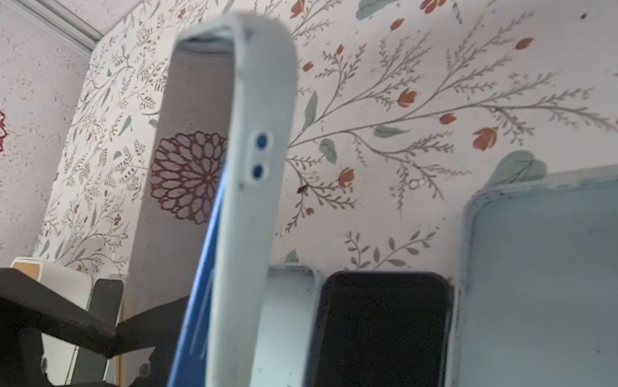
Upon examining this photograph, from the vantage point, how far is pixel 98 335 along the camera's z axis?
13.8cm

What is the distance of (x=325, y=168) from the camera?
30.4 centimetres

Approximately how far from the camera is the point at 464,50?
274mm

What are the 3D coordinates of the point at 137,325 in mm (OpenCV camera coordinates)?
(-60, 42, 139)

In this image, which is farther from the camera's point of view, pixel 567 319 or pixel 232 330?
pixel 567 319

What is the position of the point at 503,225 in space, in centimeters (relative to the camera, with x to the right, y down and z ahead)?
(8.6, 1.6, 22.2)

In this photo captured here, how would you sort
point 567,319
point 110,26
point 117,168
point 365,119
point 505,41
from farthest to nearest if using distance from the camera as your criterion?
1. point 110,26
2. point 117,168
3. point 365,119
4. point 505,41
5. point 567,319

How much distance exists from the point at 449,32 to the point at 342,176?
95 mm

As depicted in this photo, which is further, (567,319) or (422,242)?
(422,242)

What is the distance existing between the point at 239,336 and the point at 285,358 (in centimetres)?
18.6

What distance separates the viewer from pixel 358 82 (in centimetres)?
31.6

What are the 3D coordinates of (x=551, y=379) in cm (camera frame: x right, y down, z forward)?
(9.3, 7.0, 18.5)

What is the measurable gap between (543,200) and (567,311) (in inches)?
1.85

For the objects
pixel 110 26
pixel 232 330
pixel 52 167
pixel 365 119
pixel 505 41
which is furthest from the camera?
pixel 110 26

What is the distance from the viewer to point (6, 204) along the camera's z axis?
65.9 centimetres

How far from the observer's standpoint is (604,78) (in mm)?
225

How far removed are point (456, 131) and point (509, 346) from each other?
0.107 metres

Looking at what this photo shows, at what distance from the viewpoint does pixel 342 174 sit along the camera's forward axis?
0.960ft

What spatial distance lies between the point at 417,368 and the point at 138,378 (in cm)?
13.2

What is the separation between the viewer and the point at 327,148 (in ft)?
1.016

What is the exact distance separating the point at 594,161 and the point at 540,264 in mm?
45

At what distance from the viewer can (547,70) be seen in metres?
0.241
